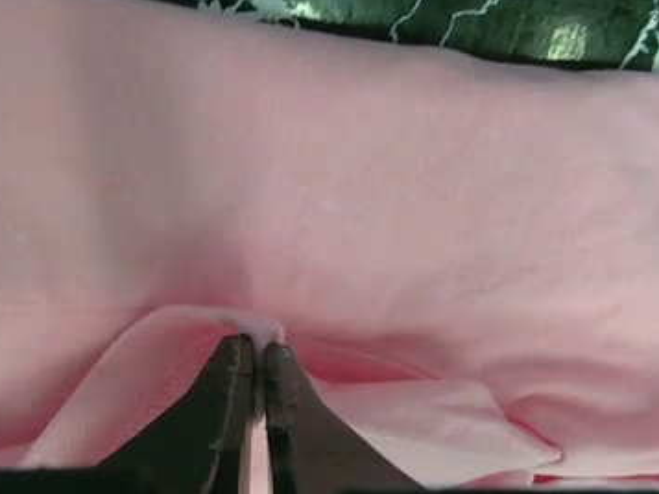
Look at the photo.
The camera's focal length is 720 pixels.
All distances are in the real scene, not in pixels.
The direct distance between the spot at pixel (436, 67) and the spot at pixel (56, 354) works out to 4 in.
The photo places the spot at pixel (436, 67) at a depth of 6 in.
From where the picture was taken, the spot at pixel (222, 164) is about 6 in away.
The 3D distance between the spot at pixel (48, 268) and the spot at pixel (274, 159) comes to 2 in.
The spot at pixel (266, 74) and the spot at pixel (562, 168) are 3 in apart.
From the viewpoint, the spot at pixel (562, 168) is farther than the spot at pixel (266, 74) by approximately 1 in.
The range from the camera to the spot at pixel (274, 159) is 6 in.
